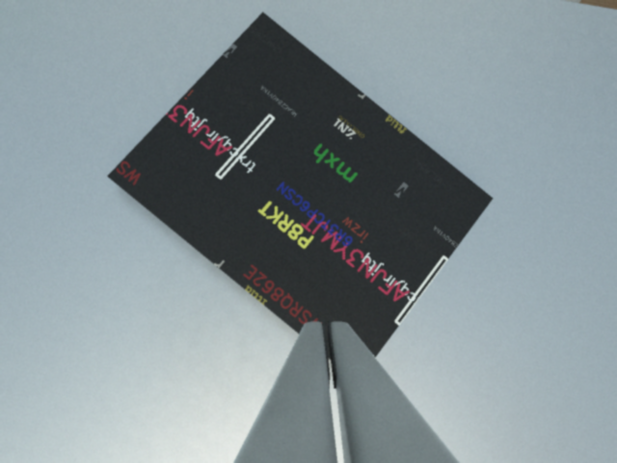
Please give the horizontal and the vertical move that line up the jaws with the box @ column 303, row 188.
Left 0.6 centimeters, up 0.5 centimeters.

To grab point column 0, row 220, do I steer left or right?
Left.

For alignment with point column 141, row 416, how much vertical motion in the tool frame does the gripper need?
Down 15.0 centimeters.

